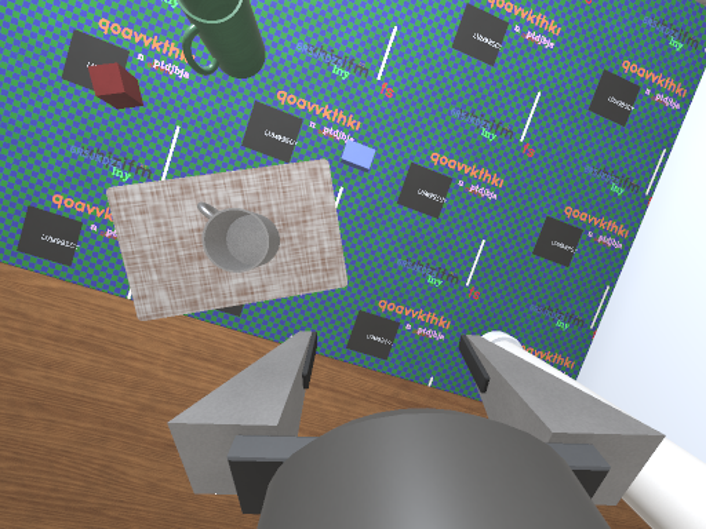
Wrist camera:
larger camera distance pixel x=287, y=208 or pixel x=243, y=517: Pixel x=243, y=517
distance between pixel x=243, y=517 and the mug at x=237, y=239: 145.5cm
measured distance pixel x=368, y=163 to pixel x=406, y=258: 17.4cm
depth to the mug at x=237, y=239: 44.2cm
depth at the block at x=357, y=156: 43.1cm
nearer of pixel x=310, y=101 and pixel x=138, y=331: Pixel x=310, y=101
